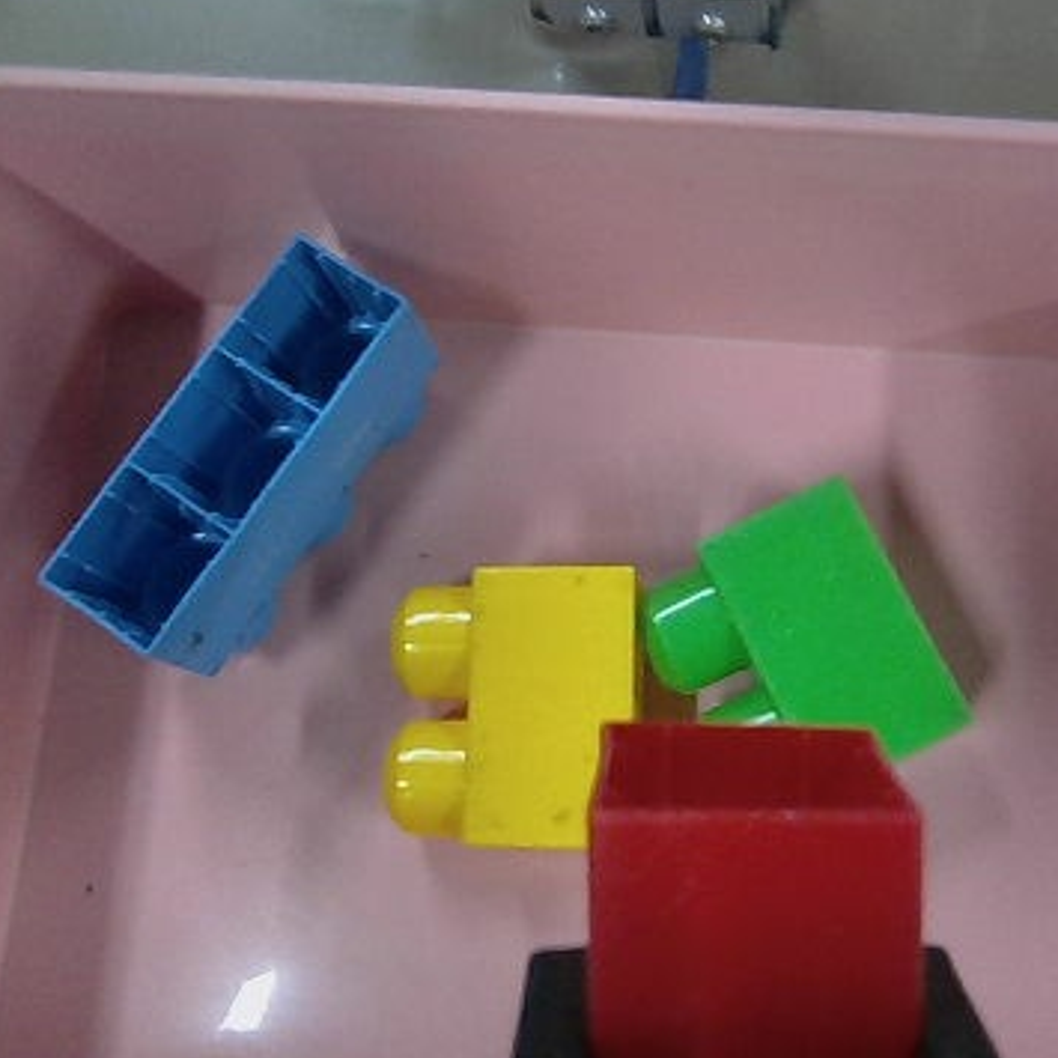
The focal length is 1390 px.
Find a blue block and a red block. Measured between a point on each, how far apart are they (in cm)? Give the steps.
Blue block: pixel (227, 490), depth ≈ 33.2 cm
Red block: pixel (752, 847), depth ≈ 12.4 cm
Offset across the image ≈ 11.5 cm
Depth offset = 33.2 − 12.4 = 20.8 cm
Straight-line distance = √(offset across the image² + depth offset²) = √(11.5² + 20.8²) = 23.8 cm
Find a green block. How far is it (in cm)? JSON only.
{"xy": [797, 600], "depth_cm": 31.2}
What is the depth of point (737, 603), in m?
0.313
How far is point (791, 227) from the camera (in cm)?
30.1
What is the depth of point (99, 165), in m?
0.303
